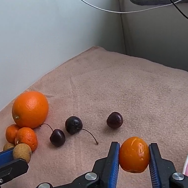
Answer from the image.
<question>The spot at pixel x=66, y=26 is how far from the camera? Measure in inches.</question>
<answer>It's roughly 15.0 in from the lens.</answer>
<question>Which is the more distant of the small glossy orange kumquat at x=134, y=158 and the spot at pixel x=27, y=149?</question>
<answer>The spot at pixel x=27, y=149 sits farther back.</answer>
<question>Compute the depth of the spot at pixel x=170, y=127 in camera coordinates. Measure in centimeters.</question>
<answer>Depth: 19.0 cm.</answer>
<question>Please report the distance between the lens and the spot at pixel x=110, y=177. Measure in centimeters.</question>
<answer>It's roughly 7.4 cm from the lens.</answer>
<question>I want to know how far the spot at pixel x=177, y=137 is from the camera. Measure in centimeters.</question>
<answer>The spot at pixel x=177, y=137 sits about 17.4 cm away.</answer>
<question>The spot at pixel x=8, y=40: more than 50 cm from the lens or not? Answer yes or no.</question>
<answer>no</answer>
